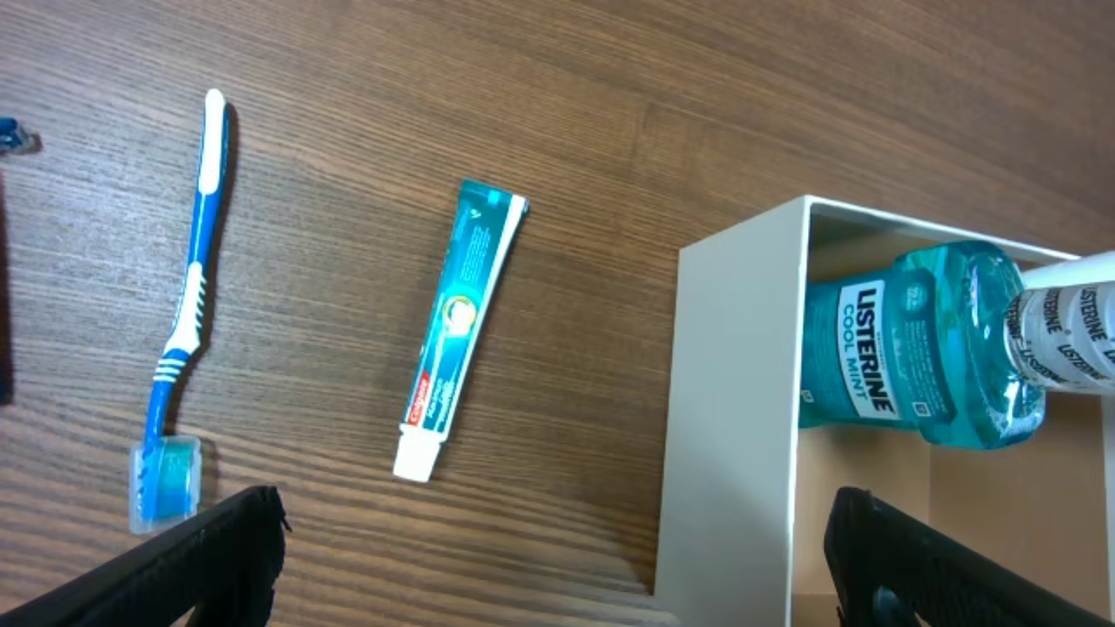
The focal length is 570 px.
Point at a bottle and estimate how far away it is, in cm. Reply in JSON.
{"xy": [938, 349], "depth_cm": 19.8}
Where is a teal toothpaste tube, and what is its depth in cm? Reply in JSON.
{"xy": [490, 208], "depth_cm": 27.7}
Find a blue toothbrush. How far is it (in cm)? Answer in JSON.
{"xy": [164, 472], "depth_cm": 22.1}
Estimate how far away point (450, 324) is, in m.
0.257
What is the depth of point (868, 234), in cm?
24.5
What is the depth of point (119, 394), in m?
0.231
